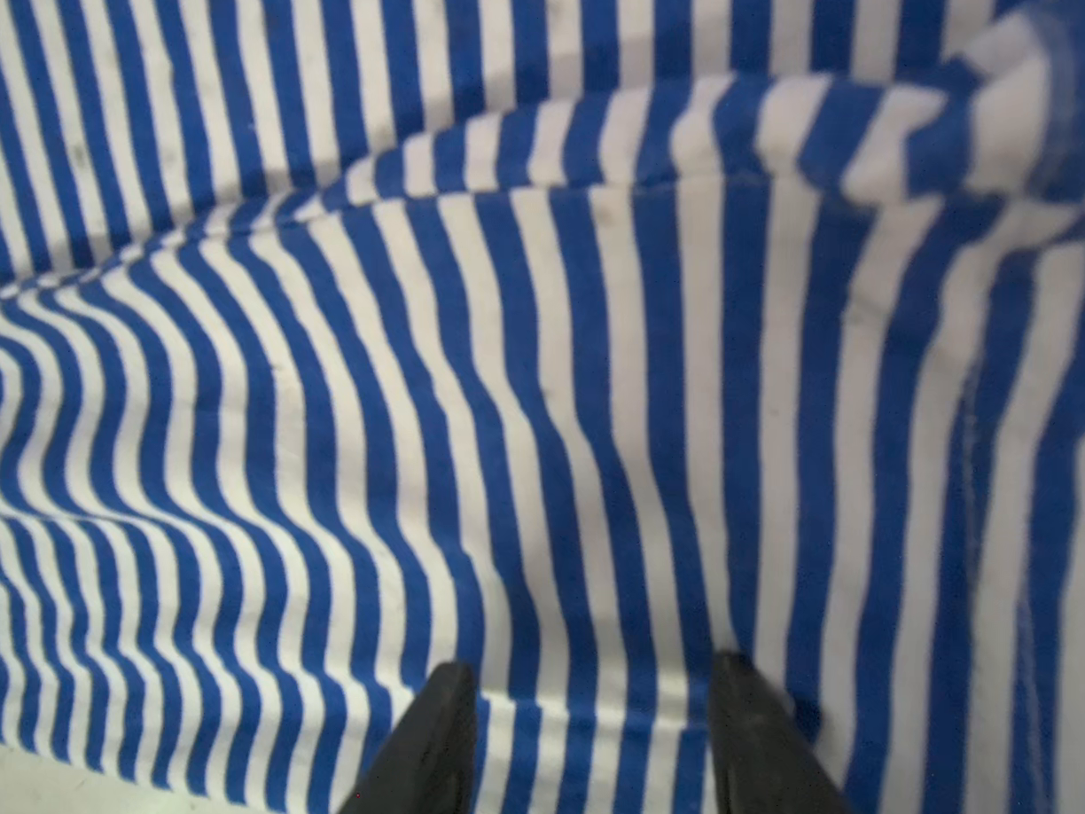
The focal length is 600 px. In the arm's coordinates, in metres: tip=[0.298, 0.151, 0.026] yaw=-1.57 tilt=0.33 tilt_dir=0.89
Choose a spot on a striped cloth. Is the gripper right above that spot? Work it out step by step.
Striped cloth: pixel (411, 248)
Spot straight below the gripper: (595, 648)
Error right in the picture ≈ -0.028 m
Error up in the picture ≈ 0.064 m
Picture right, in the arm's axes = (cos(yaw), sin(yaw)) = (cos(-1.57), sin(-1.57)) = (0.001, -1.000)
Picture up, in the arm's axes = (-sin(yaw), cos(yaw)) = (1.000, 0.001)
Move = error right × picture right + error up × picture up = -0.028 × (0.001, -1.000) + 0.064 × (1.000, 0.001) = (0.064, 0.028) m
Target = tip + move = (0.298, 0.151) + (0.064, 0.028) = (0.362, 0.179) m
Length of the move = √(0.064² + 0.028²) = 0.070 m
Lined up (within 0.02 m)? 0.070 ≥ 0.02, so no
